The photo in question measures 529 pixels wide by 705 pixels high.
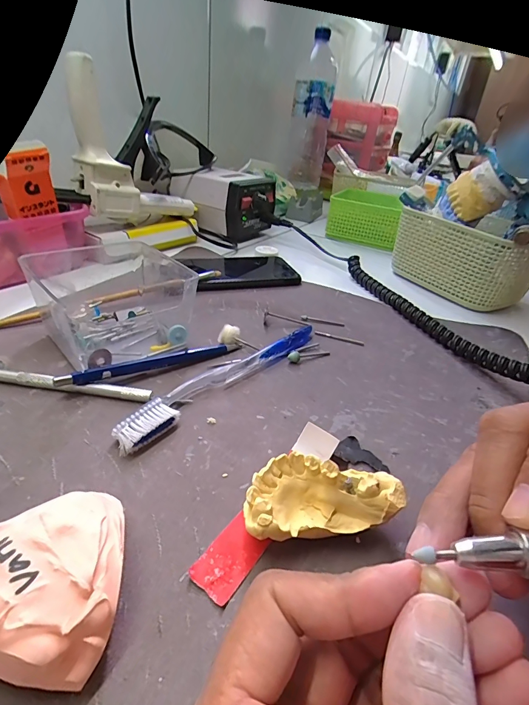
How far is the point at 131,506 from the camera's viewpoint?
0.178m

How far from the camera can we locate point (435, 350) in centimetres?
33.4

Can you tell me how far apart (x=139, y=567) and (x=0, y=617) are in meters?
0.052

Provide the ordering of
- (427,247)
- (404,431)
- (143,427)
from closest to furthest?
(143,427) < (404,431) < (427,247)

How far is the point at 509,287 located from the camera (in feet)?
1.304

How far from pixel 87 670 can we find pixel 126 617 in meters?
0.022

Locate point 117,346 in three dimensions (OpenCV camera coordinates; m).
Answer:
(-0.110, -0.004, 0.276)

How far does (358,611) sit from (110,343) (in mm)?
241

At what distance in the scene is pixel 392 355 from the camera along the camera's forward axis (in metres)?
0.320

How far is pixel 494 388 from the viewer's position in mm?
294

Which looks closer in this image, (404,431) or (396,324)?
(404,431)

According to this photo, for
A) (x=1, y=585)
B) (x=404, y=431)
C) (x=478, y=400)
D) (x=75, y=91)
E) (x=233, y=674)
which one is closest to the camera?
(x=233, y=674)

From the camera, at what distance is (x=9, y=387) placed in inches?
9.30

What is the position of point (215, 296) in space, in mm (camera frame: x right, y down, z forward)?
(-50, -57, 379)

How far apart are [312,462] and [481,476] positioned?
7.2 cm

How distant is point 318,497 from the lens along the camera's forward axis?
0.563 ft

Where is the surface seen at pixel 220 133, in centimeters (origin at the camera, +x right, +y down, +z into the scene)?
(-11.7, -58.0, 97.3)

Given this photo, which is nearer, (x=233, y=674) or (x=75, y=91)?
(x=233, y=674)

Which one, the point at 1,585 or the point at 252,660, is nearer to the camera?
the point at 252,660

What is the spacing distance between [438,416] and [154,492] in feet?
0.639

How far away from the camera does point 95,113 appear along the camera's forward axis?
0.381 meters

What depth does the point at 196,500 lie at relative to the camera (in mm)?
183

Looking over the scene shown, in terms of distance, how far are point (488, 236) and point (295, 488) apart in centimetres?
34.7
